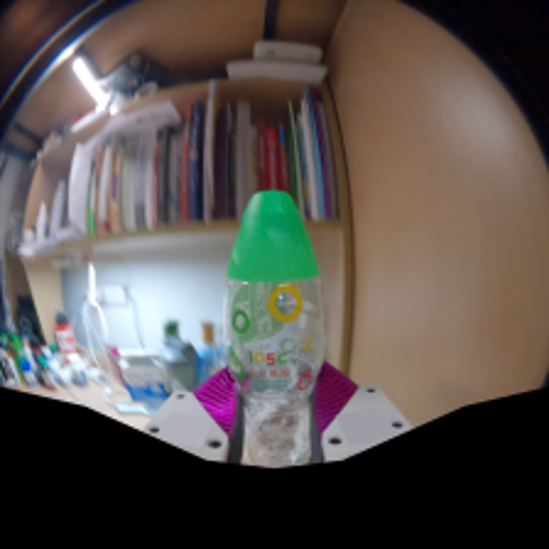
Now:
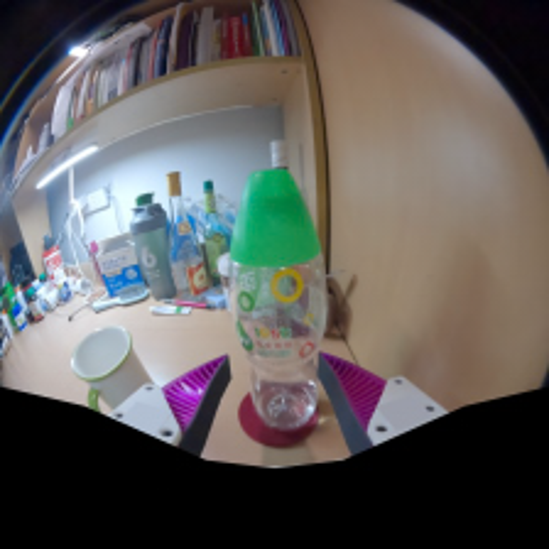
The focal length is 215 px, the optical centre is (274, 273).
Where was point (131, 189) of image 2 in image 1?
[151, 297]
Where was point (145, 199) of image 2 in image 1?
[173, 329]
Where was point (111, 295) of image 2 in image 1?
[134, 400]
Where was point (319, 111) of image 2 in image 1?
[349, 290]
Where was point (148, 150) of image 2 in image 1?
[170, 262]
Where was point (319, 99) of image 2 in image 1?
[351, 276]
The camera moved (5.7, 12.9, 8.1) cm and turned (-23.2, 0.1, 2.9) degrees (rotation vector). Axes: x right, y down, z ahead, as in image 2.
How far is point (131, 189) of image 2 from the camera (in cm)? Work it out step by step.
Match in image 1: (151, 297)
Lens distortion: too large to triangulate
Depth ~ 58.7 cm
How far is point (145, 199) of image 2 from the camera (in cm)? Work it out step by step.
Match in image 1: (173, 329)
Lens distortion: too large to triangulate
Depth ~ 44.1 cm
